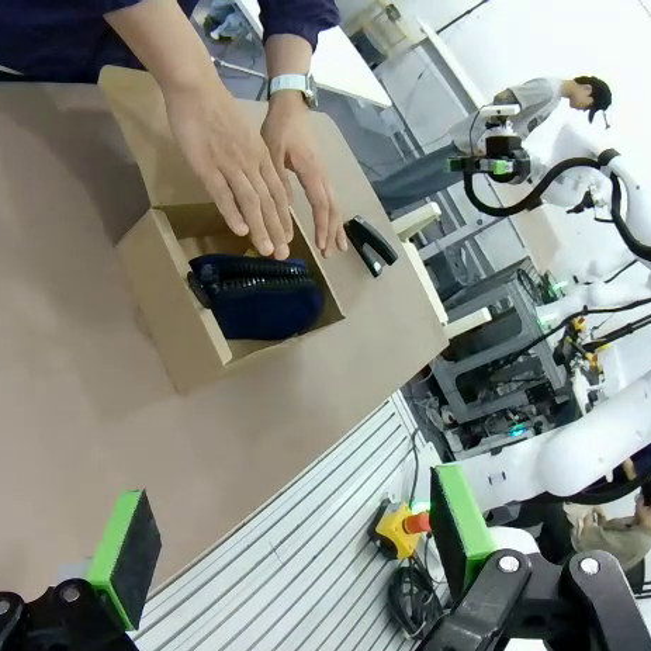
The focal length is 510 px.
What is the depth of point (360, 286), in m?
0.900
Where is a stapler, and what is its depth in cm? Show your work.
Location: (369, 242)
Endpoints: (352, 220), (385, 264)
Size in the image = √((385 - 352)² + (264 - 220)²) = 55 px
Actual size ≈ 10.8 cm
Depth = focal length × actual size / size in the image = 510 × 10.8 / 55 = 100.1 cm
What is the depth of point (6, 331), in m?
0.427
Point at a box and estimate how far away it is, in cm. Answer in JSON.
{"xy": [168, 179], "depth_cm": 52.5}
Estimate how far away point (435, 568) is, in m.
0.951
